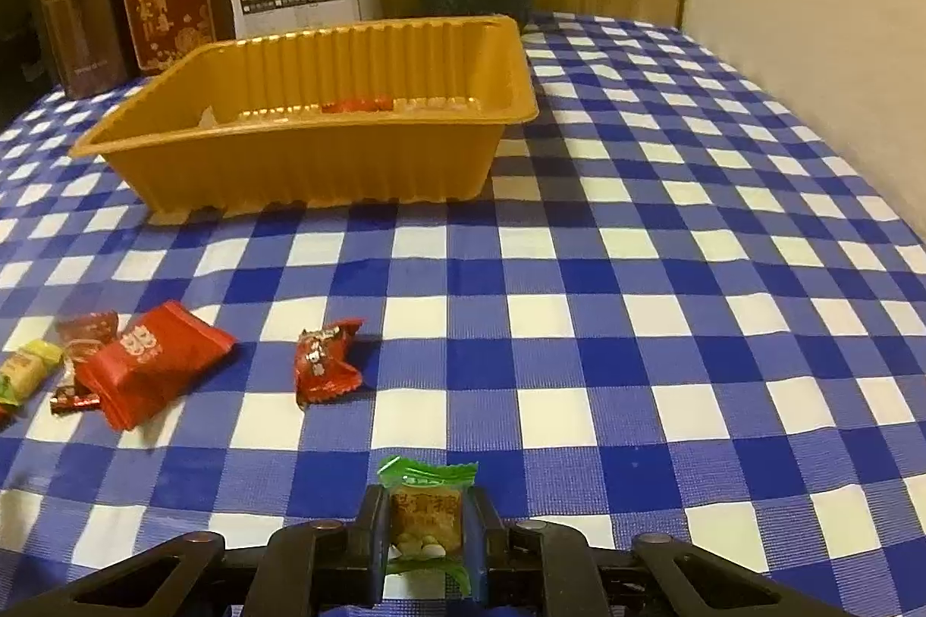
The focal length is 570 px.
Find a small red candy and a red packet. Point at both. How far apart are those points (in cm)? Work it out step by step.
Small red candy: pixel (322, 371), depth ≈ 21.4 cm
Red packet: pixel (171, 347), depth ≈ 22.0 cm
Gap in the image plane ≈ 6.7 cm
Depth gap = 22.0 - 21.4 = 0.6 cm
Distance = sqrt(gap in the image plane^2 + depth gap^2) = sqrt(6.7^2 + 0.6^2) = 6.7 cm
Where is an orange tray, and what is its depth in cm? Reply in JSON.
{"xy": [230, 128], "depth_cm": 26.3}
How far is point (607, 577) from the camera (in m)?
0.081
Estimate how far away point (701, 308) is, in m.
0.244
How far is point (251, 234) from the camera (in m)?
0.304
